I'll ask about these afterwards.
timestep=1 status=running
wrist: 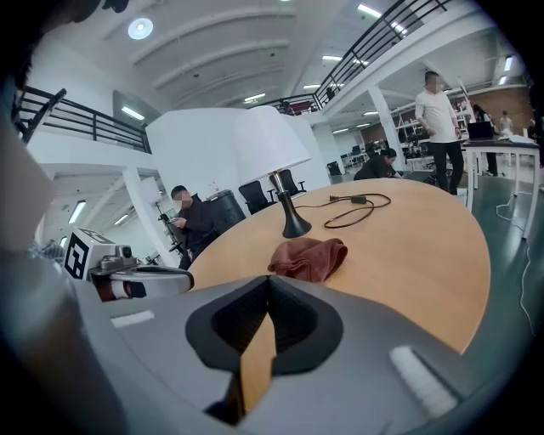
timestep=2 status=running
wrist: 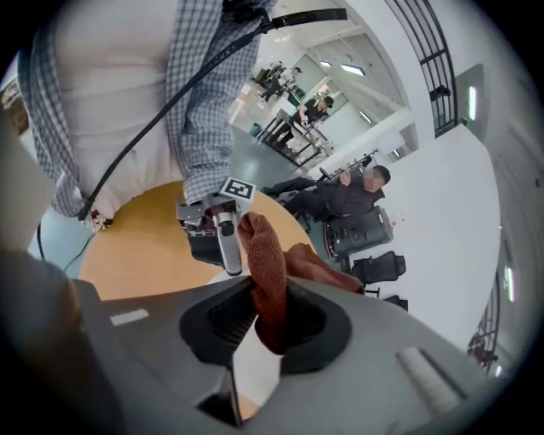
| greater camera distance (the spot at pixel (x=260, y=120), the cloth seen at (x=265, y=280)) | The spot at pixel (x=260, y=120) |
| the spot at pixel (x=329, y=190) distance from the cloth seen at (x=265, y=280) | 1405 millimetres |
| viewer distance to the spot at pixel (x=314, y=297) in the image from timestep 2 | 70 millimetres |
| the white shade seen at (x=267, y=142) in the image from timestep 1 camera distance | 249 millimetres |
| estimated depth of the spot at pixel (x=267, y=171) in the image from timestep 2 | 1905 millimetres |
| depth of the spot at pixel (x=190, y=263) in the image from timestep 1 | 1149 millimetres |
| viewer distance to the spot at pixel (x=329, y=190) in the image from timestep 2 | 1305 millimetres |
